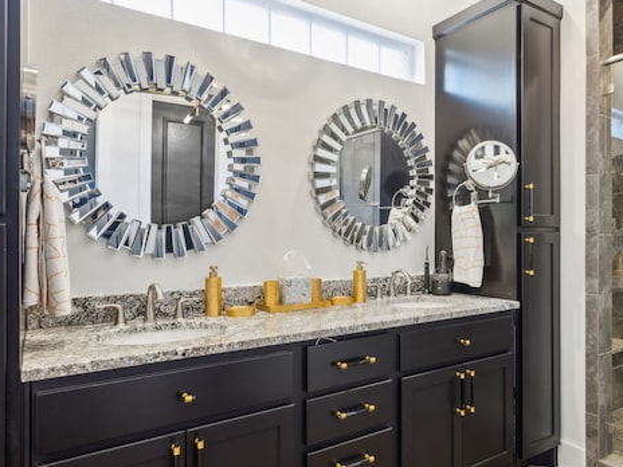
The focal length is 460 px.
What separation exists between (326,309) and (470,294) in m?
0.92

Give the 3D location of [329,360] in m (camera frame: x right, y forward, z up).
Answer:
(0.07, 1.74, -0.48)

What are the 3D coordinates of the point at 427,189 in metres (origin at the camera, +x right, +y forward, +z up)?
(0.73, 2.81, 0.27)

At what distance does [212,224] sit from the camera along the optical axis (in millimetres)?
2154

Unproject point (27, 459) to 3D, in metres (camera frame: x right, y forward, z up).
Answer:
(-0.75, 1.29, -0.60)

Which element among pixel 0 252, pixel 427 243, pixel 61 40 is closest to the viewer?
pixel 0 252

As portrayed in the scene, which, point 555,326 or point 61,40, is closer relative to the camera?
point 61,40

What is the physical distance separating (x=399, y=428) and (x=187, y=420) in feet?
2.97

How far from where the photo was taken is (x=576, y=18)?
2.43 metres

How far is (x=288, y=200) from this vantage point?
2.37m

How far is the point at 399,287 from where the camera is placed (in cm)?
271

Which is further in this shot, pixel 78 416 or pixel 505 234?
pixel 505 234

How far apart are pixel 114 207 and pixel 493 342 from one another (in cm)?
185

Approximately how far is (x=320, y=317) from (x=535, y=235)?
4.19ft

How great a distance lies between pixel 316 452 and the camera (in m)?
1.70

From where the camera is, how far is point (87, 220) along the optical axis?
6.30 feet

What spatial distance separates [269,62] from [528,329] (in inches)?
75.9

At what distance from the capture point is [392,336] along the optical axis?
1.90 m

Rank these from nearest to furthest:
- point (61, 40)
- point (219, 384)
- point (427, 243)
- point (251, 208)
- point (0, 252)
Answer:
1. point (0, 252)
2. point (219, 384)
3. point (61, 40)
4. point (251, 208)
5. point (427, 243)

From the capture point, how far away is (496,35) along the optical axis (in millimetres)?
2456

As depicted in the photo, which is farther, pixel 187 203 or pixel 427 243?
pixel 427 243

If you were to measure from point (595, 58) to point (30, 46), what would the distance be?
2635mm

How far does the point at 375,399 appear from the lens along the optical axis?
184 centimetres
